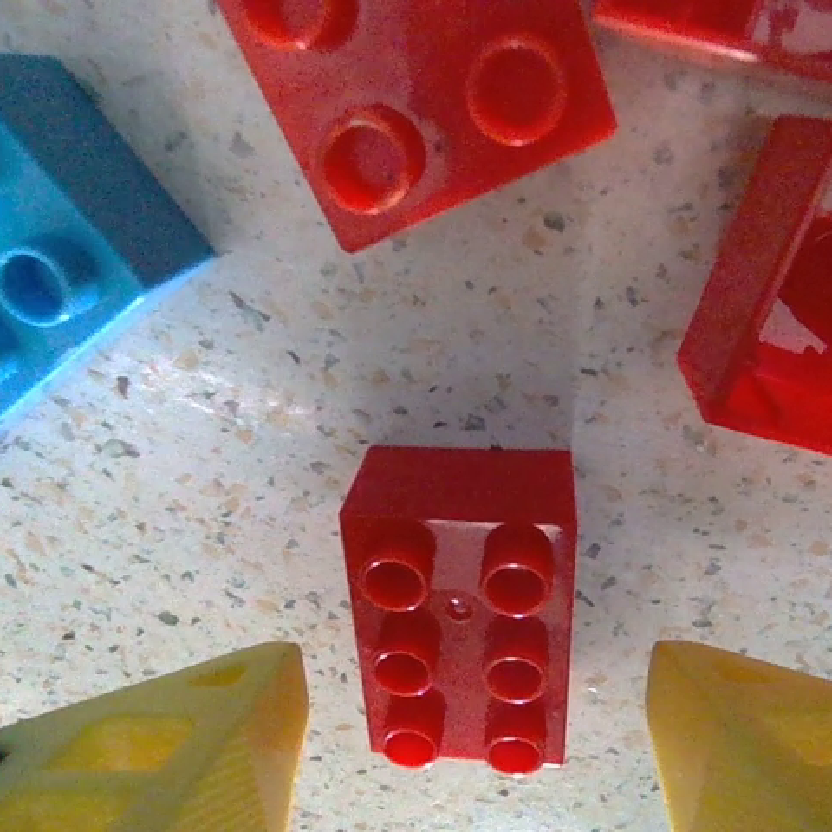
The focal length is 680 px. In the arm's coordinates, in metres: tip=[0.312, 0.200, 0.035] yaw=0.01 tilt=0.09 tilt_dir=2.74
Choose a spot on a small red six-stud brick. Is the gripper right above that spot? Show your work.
Small red six-stud brick: at (460, 630)
Where the gripper would land: (476, 661)
Gap right in the image ≈ -0.003 m
Gap up in the image ≈ 0.003 m
Image right, in the arm's axes = (cos(yaw), sin(yaw)) = (cos(0.01), sin(0.01)) = (1.000, 0.010)
Image up, in the arm's axes = (-sin(yaw), cos(yaw)) = (-0.010, 1.000)
Move = gap right × image right + gap up × image up = -0.003 × (1.000, 0.010) + 0.003 × (-0.010, 1.000) = (-0.003, 0.003) m
Goal = tip + move = (0.312, 0.200) + (-0.003, 0.003) = (0.309, 0.203) m
Distance to move = √((-0.003)² + 0.003²) = 0.004 m
Lined up (within 0.02 m)? 0.004 < 0.02, so yes
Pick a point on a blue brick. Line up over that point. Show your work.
Blue brick: at (13, 260)
Where the gripper would land: (476, 661)
Gap right in the image ≈ -0.050 m
Gap up in the image ≈ 0.057 m
Image right, in the arm's axes = (cos(yaw), sin(yaw)) = (cos(0.01), sin(0.01)) = (1.000, 0.010)
Image up, in the arm's axes = (-sin(yaw), cos(yaw)) = (-0.010, 1.000)
Move = gap right × image right + gap up × image up = -0.050 × (1.000, 0.010) + 0.057 × (-0.010, 1.000) = (-0.051, 0.057) m
Goal = tip + move = (0.312, 0.200) + (-0.051, 0.057) = (0.261, 0.257) m
Distance to move = √((-0.051)² + 0.057²) = 0.076 m
Lined up before moving (within 0.02 m)? 0.076 ≥ 0.02, so no
